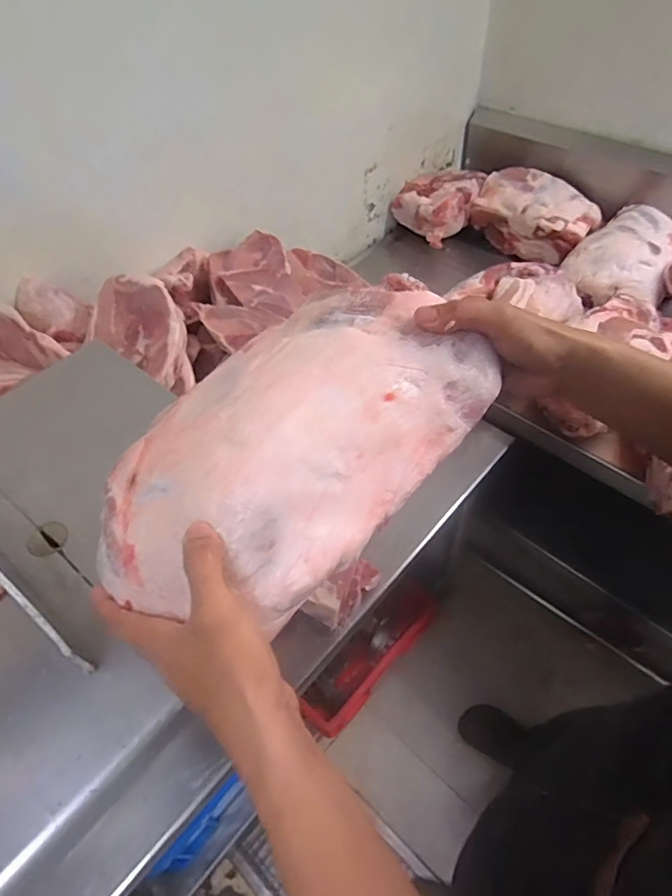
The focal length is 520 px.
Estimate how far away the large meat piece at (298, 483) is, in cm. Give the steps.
Opposite edges: (439, 298), (130, 610)
Physical size ≈ 31.4 cm
Size in the image = √((439 - 130)² + (610 - 298)²) = 439 px
Depth = focal length × physical size / size in the image = 520 × 31.4 / 439 = 37.2 cm
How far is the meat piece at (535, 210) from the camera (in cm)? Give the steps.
Opposite edges: (485, 178), (576, 245)
Physical size ≈ 27.6 cm
Size in the image = √((576 - 485)² + (245 - 178)²) = 113 px
Depth = focal length × physical size / size in the image = 520 × 27.6 / 113 = 127.0 cm
